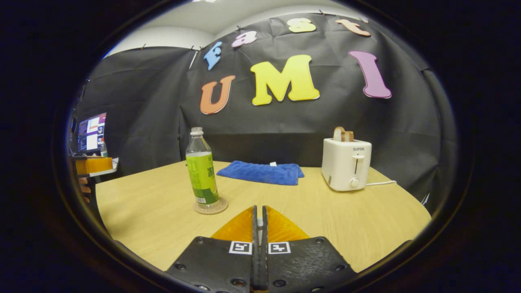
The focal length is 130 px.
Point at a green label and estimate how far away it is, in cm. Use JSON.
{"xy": [201, 171], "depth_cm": 25.9}
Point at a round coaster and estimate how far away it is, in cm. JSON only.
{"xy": [221, 206], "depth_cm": 29.2}
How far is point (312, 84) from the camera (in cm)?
51.3
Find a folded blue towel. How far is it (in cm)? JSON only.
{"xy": [260, 173], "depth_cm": 52.2}
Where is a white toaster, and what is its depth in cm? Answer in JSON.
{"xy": [346, 165], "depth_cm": 32.0}
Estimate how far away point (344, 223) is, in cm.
19.2
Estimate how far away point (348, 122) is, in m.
0.482
